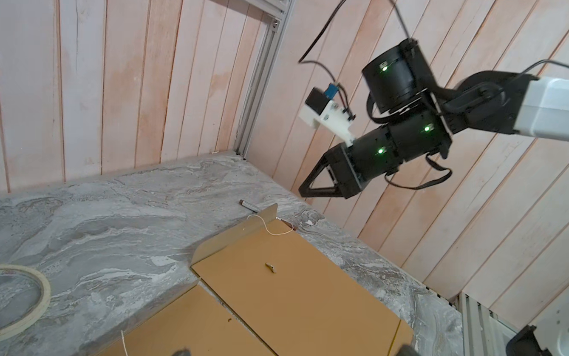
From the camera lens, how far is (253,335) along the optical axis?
1.230 feet

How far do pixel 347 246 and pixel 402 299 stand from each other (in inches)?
6.10

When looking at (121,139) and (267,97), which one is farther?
(267,97)

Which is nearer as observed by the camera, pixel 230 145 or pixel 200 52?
pixel 200 52

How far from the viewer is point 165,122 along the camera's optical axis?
25.68 inches

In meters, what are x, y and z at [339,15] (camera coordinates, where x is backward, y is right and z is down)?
(-0.719, 0.135, -0.369)

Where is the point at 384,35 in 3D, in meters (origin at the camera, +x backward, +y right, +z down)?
(-0.681, 0.236, -0.308)

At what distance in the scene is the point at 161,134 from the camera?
25.78 inches

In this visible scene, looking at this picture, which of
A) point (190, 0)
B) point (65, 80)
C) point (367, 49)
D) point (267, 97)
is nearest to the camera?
point (65, 80)

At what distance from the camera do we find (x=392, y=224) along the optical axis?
0.74 metres

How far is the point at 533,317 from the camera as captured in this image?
2.045 feet

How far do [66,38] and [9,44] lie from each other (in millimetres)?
68

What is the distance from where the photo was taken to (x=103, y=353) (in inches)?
11.69

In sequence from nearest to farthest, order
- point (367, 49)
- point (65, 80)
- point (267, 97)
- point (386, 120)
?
1. point (386, 120)
2. point (65, 80)
3. point (367, 49)
4. point (267, 97)

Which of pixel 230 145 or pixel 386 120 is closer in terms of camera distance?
pixel 386 120

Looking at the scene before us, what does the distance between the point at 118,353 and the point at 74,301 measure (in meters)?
0.09

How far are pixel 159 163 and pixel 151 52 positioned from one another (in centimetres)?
23.3

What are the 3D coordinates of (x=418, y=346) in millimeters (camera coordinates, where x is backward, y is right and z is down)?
(-477, 236, 279)

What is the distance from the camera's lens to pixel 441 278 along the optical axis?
0.70 meters

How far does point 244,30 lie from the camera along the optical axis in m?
0.72

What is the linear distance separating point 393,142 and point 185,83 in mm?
485

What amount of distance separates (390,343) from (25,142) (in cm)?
65.0

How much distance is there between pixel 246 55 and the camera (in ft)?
2.51
